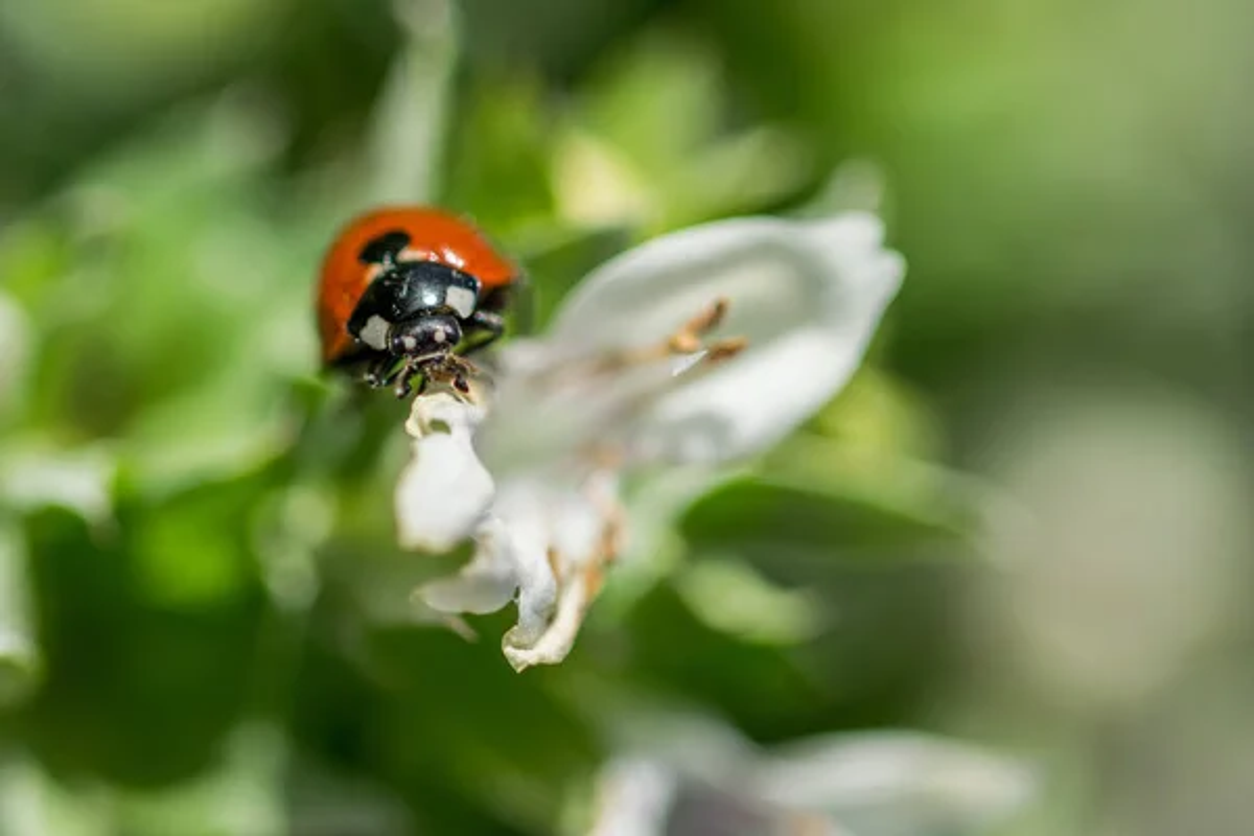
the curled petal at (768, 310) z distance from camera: 3.4 inches
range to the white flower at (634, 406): 3.5 inches
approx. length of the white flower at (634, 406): 0.6 inches
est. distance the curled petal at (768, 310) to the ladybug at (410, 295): 0.4 inches
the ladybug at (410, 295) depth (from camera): 3.3 inches
